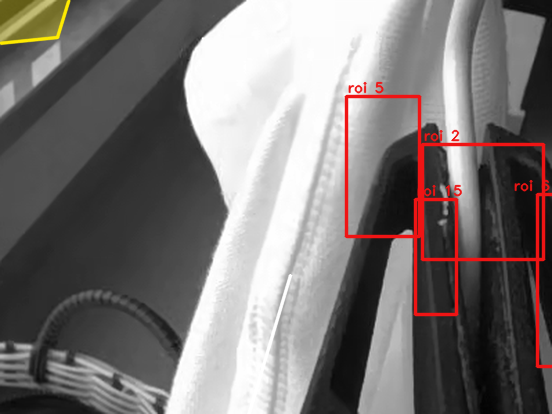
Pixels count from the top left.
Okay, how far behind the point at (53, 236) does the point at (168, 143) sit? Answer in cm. 22 cm
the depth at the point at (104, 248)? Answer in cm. 130 cm
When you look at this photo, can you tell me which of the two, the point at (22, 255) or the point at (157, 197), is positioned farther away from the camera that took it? the point at (157, 197)
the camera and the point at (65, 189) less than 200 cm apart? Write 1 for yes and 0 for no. 1
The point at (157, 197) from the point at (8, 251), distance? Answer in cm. 29 cm
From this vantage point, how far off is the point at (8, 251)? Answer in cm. 116 cm
